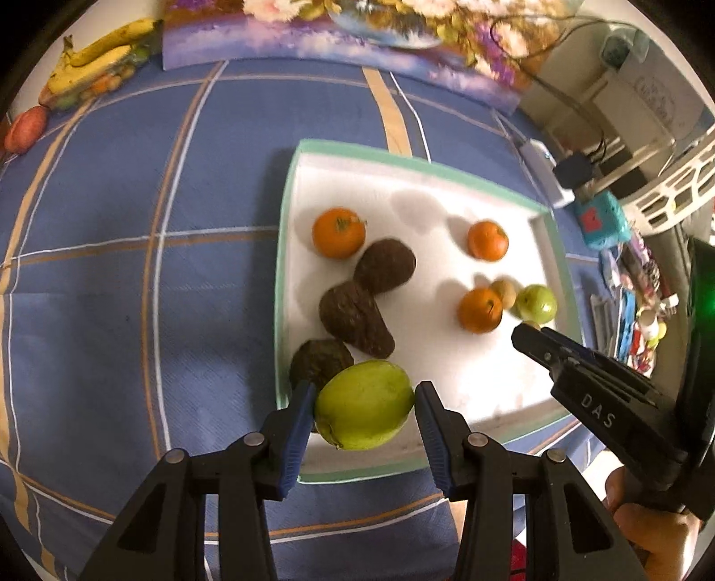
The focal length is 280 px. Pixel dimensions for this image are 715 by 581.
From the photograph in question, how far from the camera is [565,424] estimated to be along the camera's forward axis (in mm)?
230

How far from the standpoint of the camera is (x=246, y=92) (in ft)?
0.669

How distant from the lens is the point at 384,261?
0.558 ft

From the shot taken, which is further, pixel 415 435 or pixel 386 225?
pixel 386 225

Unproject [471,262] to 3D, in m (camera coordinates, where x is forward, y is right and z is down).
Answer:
(0.229, 0.099, -0.046)

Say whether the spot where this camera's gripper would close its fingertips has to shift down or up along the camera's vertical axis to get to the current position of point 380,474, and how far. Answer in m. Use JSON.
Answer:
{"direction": "down", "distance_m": 0.057}

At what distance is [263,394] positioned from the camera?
0.516ft

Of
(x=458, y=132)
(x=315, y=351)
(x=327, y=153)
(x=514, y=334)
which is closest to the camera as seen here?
(x=315, y=351)

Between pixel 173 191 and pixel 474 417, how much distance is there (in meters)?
0.301

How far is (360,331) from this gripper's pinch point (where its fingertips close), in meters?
0.036

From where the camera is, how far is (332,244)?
0.167m

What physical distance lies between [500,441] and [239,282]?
21.6cm

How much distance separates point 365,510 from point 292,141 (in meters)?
0.300

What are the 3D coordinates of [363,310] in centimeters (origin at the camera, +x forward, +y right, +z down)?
(15.6, 0.1, -0.2)

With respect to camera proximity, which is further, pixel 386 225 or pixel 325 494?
pixel 386 225

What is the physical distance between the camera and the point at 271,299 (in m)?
0.172

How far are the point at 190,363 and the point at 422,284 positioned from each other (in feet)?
0.572

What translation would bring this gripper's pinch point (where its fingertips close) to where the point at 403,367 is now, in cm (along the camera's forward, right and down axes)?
(5.6, 3.0, 0.2)

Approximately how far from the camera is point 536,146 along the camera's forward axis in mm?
313

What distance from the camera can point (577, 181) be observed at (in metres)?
0.273

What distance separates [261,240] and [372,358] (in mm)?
111

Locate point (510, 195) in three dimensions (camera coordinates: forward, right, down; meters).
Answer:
(0.242, 0.159, -0.126)

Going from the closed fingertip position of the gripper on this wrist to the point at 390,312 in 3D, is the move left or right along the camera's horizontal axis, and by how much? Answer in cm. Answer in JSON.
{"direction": "right", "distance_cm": 2.1}

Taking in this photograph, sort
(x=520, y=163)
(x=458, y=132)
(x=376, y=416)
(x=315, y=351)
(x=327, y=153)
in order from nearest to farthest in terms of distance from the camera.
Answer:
(x=376, y=416), (x=315, y=351), (x=327, y=153), (x=458, y=132), (x=520, y=163)

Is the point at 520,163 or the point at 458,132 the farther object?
the point at 520,163

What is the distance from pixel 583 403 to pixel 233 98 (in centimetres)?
36.5

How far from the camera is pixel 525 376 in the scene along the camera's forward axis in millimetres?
221
